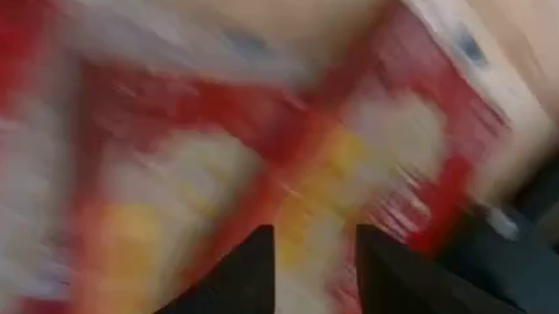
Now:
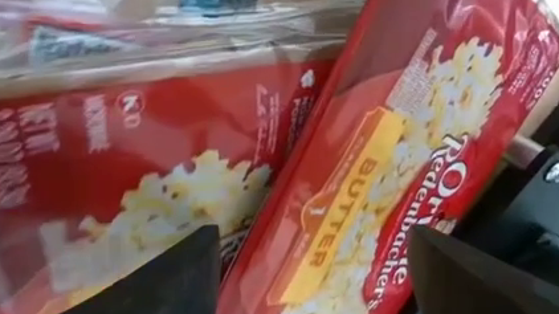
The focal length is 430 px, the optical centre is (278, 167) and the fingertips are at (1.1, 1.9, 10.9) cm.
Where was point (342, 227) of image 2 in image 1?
[314, 216]
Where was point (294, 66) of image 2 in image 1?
[284, 92]
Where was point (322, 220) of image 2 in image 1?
[297, 205]
